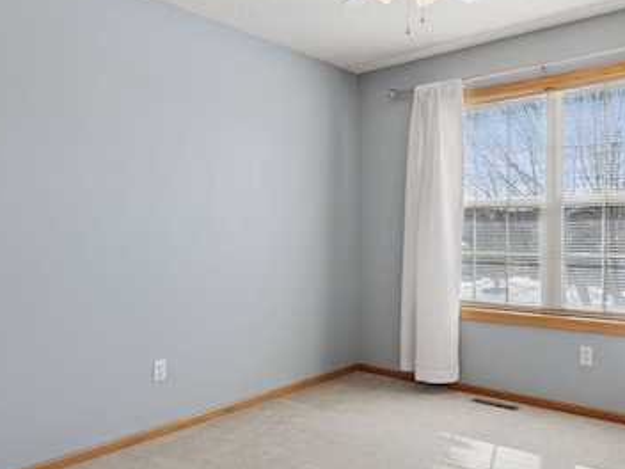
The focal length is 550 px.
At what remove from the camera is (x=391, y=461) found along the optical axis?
280 cm

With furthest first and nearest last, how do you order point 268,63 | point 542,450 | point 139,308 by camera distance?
point 268,63 > point 139,308 > point 542,450

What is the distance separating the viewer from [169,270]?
3.48 meters

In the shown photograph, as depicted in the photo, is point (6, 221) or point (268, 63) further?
point (268, 63)

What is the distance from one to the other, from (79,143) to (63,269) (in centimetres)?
66

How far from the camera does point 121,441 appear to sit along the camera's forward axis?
3.22 meters

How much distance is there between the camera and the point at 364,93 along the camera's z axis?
15.3ft

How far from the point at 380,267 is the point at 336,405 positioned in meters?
1.26

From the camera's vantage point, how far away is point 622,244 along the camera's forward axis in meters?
3.16

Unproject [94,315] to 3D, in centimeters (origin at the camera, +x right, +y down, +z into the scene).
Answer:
(-113, 43, 316)

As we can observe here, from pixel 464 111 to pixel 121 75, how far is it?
2275 mm

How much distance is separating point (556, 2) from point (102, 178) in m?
2.78

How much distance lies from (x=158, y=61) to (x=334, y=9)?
3.56 ft

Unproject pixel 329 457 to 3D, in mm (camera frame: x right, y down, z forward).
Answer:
(102, 1172, 2893)

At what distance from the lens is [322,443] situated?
309 centimetres

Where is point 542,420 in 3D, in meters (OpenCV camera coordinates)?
(1.45, 1.17, 3.24)

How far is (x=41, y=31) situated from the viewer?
9.75ft

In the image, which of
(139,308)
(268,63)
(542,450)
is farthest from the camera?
(268,63)

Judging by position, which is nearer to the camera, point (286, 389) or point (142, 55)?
point (142, 55)

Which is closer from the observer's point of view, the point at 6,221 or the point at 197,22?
the point at 6,221

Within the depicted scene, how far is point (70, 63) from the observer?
121 inches

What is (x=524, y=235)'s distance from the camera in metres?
3.66

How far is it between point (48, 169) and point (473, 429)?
2703 mm
